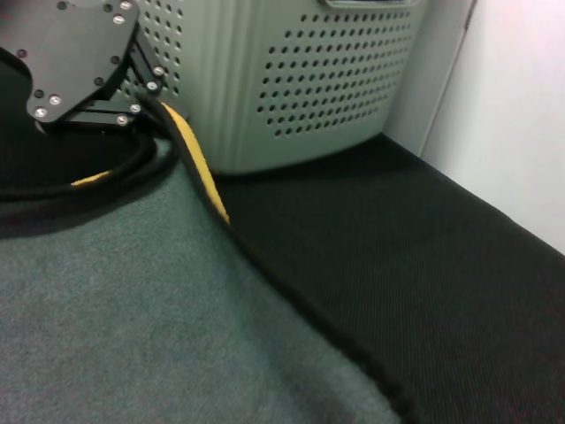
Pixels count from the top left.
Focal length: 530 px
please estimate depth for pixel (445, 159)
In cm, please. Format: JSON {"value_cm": 47.4}
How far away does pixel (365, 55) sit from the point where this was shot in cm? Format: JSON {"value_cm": 42.0}
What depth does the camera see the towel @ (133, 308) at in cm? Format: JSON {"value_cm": 24.8}
